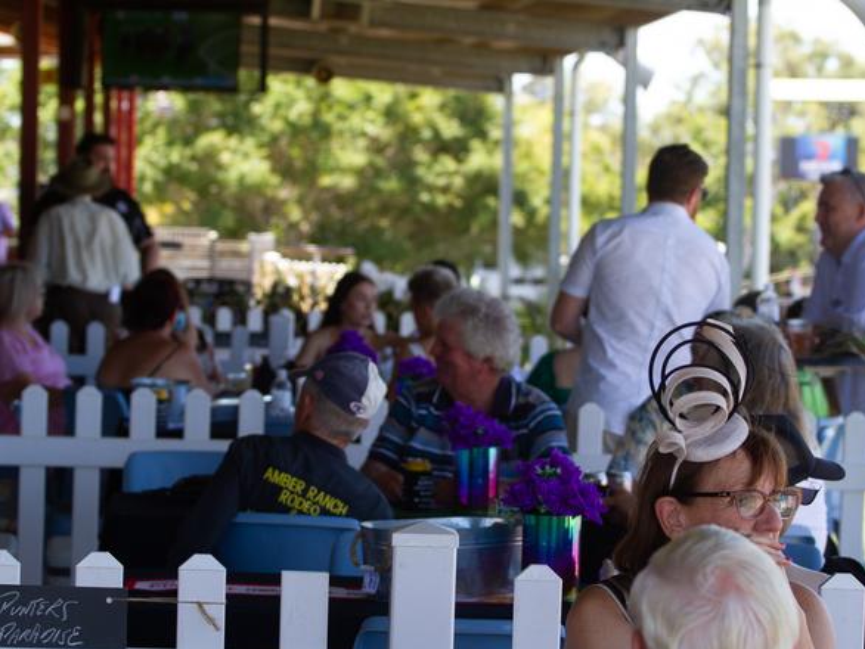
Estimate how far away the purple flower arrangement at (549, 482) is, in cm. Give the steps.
Opposite edges: (505, 497), (604, 497)
Actual size ≈ 17.9 cm
Size in pixels = 604 - 505 = 99 px
Focal length ≈ 2590 px
Distance = focal length · actual size / size in pixels = 2590 · 17.9 / 99 = 468.3 cm
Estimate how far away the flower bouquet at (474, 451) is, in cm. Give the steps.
Opposite edges: (469, 405), (483, 512)
Actual size ≈ 24.8 cm
Size in pixels = √((483 - 469)² + (512 - 405)²) = 108 px
Distance = focal length · actual size / size in pixels = 2590 · 24.8 / 108 = 594.7 cm
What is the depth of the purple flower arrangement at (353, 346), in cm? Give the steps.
Opposite edges: (328, 350), (378, 360)
Actual size ≈ 16.0 cm
Size in pixels = √((378 - 328)² + (360 - 350)²) = 51 px
Distance = focal length · actual size / size in pixels = 2590 · 16.0 / 51 = 812.5 cm
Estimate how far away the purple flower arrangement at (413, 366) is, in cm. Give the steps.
Opposite edges: (396, 368), (435, 368)
Actual size ≈ 10.6 cm
Size in pixels = 435 - 396 = 39 px
Distance = focal length · actual size / size in pixels = 2590 · 10.6 / 39 = 703.9 cm
